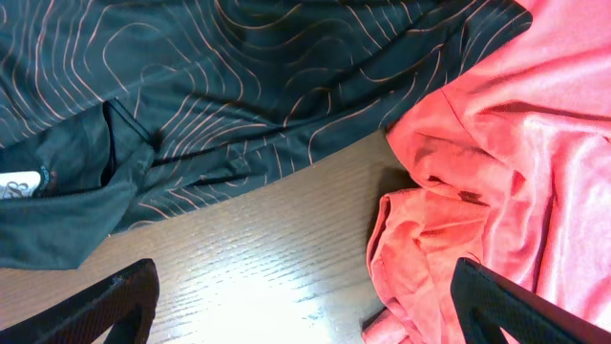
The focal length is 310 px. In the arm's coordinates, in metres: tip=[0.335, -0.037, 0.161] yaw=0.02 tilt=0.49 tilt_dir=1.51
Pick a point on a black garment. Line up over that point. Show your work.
Black garment: at (241, 85)
Going straight down, the gripper lands at: (294, 222)
Gap right in the picture ≈ -0.047 m
Gap up in the picture ≈ 0.117 m
Picture right, in the arm's axes = (cos(yaw), sin(yaw)) = (cos(0.02), sin(0.02)) = (1.000, 0.020)
Picture up, in the arm's axes = (-sin(yaw), cos(yaw)) = (-0.020, 1.000)
Move = gap right × picture right + gap up × picture up = -0.047 × (1.000, 0.020) + 0.117 × (-0.020, 1.000) = (-0.049, 0.116) m
Goal = tip + move = (0.335, -0.037) + (-0.049, 0.116) = (0.286, 0.079) m
Length of the move = √((-0.049)² + 0.116²) = 0.126 m
Lined up before the move (within 0.02 m)? 0.126 ≥ 0.02, so no
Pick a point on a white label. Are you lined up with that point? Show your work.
White label: at (20, 182)
Going straight down, the gripper lands at: (294, 222)
Gap right in the picture ≈ -0.228 m
Gap up in the picture ≈ 0.032 m
Picture right, in the arm's axes = (cos(yaw), sin(yaw)) = (cos(0.02), sin(0.02)) = (1.000, 0.020)
Picture up, in the arm's axes = (-sin(yaw), cos(yaw)) = (-0.020, 1.000)
Move = gap right × picture right + gap up × picture up = -0.228 × (1.000, 0.020) + 0.032 × (-0.020, 1.000) = (-0.229, 0.027) m
Goal = tip + move = (0.335, -0.037) + (-0.229, 0.027) = (0.106, -0.010) m
Length of the move = √((-0.229)² + 0.027²) = 0.231 m
Lined up (within 0.02 m)? 0.231 ≥ 0.02, so no
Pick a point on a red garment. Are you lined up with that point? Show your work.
Red garment: at (499, 143)
Going straight down, the gripper lands at: (294, 222)
Gap right in the picture ≈ 0.169 m
Gap up in the picture ≈ 0.068 m
Picture right, in the arm's axes = (cos(yaw), sin(yaw)) = (cos(0.02), sin(0.02)) = (1.000, 0.020)
Picture up, in the arm's axes = (-sin(yaw), cos(yaw)) = (-0.020, 1.000)
Move = gap right × picture right + gap up × picture up = 0.169 × (1.000, 0.020) + 0.068 × (-0.020, 1.000) = (0.168, 0.071) m
Goal = tip + move = (0.335, -0.037) + (0.168, 0.071) = (0.503, 0.034) m
Length of the move = √(0.168² + 0.071²) = 0.182 m
Lined up (within 0.02 m)? 0.182 ≥ 0.02, so no
